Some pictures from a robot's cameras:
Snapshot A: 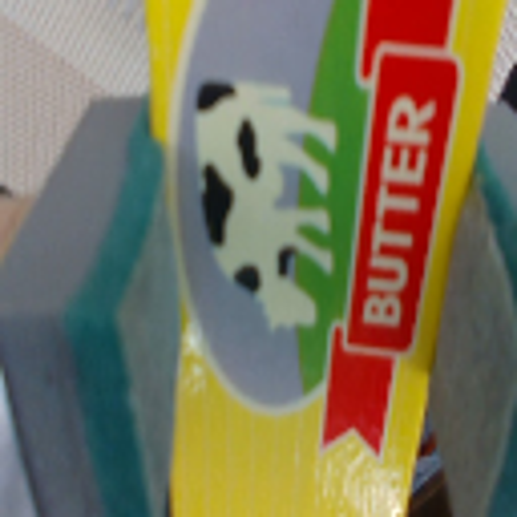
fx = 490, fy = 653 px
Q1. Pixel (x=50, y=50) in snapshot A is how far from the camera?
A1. 18.2 cm

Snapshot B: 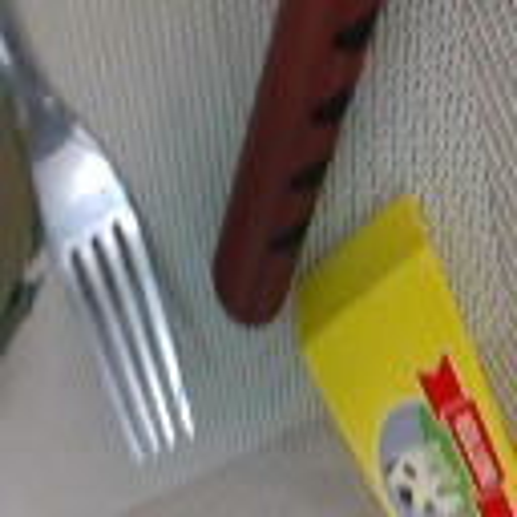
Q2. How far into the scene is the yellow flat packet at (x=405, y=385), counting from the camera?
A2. 12.3 cm

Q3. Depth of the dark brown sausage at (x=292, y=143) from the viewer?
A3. 9.9 cm

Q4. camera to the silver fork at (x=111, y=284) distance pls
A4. 13.6 cm

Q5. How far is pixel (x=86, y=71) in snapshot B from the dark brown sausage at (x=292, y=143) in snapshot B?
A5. 5.3 cm

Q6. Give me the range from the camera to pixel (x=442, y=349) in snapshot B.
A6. 11.9 cm

